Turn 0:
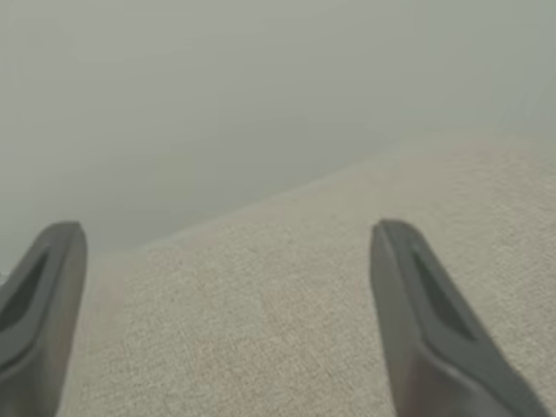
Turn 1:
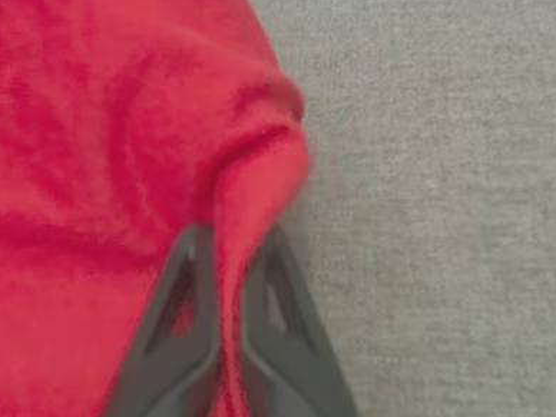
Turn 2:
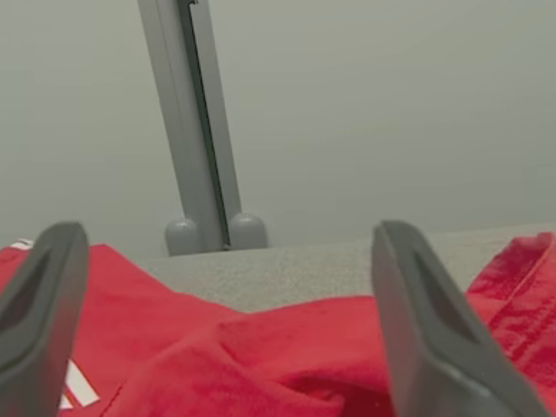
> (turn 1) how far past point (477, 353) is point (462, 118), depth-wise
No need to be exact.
Around 4 centimetres.
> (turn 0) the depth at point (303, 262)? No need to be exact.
Around 40 centimetres.
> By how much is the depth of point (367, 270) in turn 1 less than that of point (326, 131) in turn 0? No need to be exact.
70 centimetres.
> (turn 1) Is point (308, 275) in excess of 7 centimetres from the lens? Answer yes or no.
Yes.
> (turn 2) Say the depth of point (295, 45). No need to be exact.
Around 68 centimetres.
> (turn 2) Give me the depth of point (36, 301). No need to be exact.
Around 9 centimetres.
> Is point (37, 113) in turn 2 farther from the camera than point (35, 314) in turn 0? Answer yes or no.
Yes.
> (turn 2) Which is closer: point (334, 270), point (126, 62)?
Point (334, 270).
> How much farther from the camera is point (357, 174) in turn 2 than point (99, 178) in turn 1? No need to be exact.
63 centimetres.
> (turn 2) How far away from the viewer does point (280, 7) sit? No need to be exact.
Around 66 centimetres.
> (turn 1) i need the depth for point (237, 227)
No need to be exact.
Around 9 centimetres.
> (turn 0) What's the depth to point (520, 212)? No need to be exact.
Around 41 centimetres.
